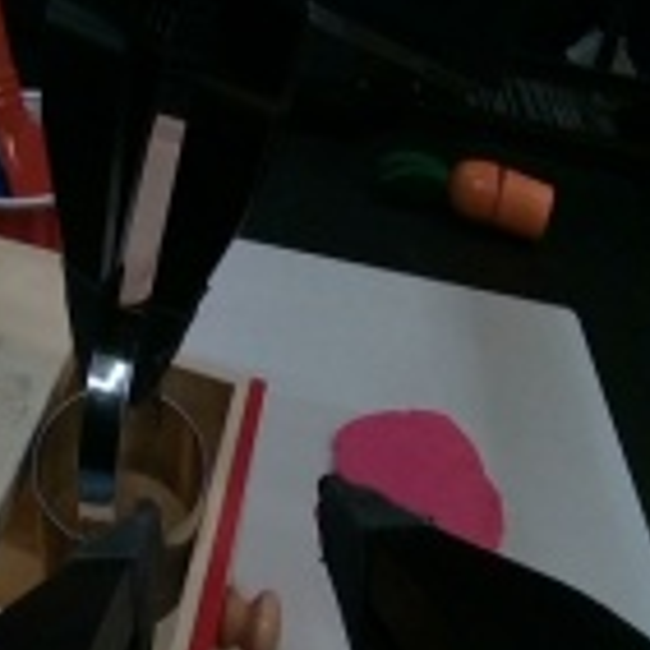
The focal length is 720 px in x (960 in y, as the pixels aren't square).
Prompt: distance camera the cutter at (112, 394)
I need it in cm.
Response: Estimated at 17.5 centimeters.

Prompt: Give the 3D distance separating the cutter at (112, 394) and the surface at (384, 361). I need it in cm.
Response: Estimated: 29.7 centimeters.

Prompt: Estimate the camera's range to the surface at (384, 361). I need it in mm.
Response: The depth is 458 millimeters.

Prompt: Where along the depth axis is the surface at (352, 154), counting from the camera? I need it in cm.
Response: 65.8 centimeters, roughly.

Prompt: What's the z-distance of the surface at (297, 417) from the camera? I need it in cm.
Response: It's roughly 40.8 centimeters from the lens.

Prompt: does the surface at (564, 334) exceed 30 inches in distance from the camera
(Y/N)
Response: N

